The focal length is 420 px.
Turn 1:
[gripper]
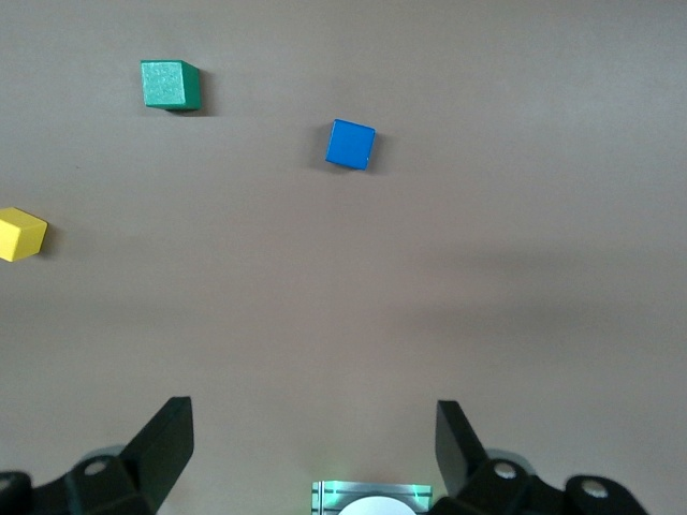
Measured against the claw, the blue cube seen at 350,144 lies right.
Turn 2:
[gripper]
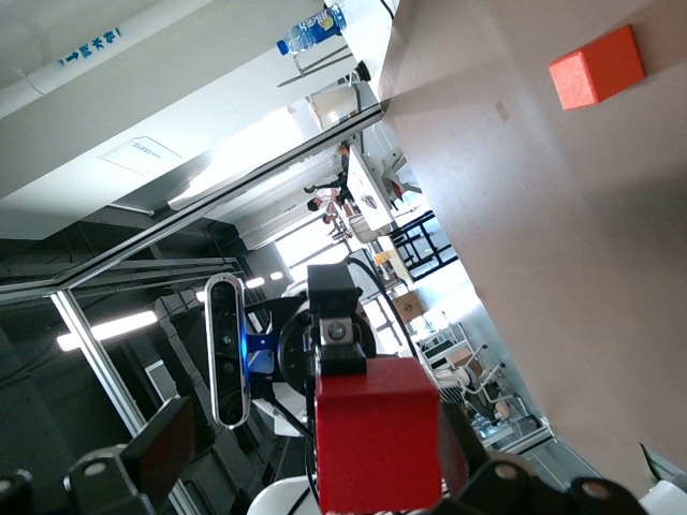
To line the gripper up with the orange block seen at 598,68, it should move 22.7 centimeters to the right and 20.0 centimeters up.
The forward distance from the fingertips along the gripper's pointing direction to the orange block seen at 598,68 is 20.9 centimeters.
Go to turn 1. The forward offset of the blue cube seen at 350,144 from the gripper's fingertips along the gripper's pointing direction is 34.7 centimeters.
